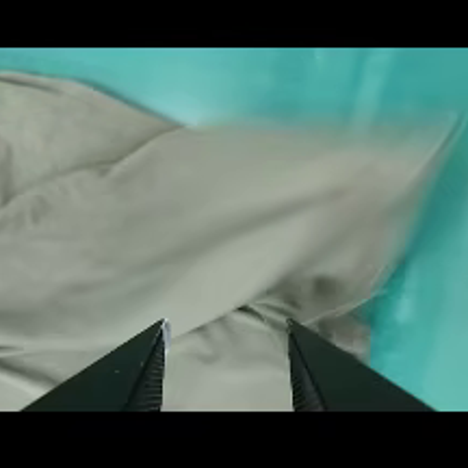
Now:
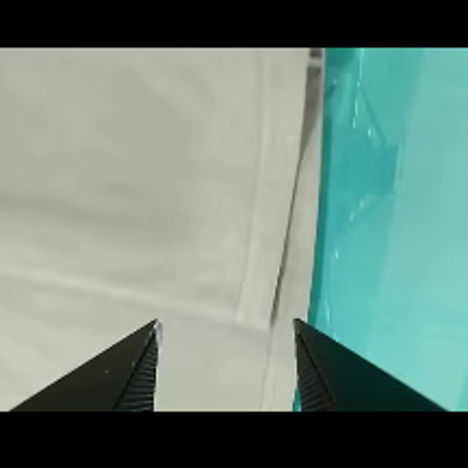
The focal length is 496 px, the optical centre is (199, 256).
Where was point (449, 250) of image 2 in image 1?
out of view
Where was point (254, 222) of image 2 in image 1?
hidden
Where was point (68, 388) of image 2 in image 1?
on the gripper
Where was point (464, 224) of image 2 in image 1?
out of view
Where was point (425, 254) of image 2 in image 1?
out of view
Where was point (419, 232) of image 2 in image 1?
out of view
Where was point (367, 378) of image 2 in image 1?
on the gripper
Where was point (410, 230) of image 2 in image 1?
out of view
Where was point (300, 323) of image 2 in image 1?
on the gripper
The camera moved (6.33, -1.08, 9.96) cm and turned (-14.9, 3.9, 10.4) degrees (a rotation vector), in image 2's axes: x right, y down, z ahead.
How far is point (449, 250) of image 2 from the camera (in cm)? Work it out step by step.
In image 1: out of view, so can't triangulate
Estimated depth ~ 25.9 cm
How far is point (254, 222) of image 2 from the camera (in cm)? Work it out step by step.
In image 1: hidden, so can't triangulate
Estimated depth ~ 26.8 cm
